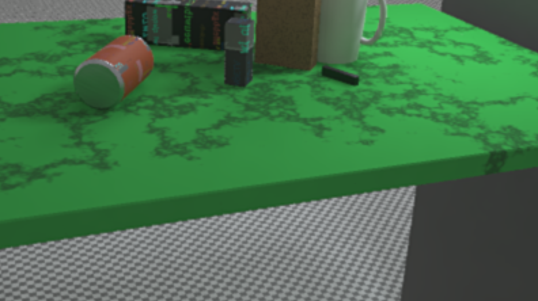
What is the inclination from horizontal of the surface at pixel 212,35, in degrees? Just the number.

90

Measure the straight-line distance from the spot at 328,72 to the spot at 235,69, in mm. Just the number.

146

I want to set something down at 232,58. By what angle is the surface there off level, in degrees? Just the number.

90

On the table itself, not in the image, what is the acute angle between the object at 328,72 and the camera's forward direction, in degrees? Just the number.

47

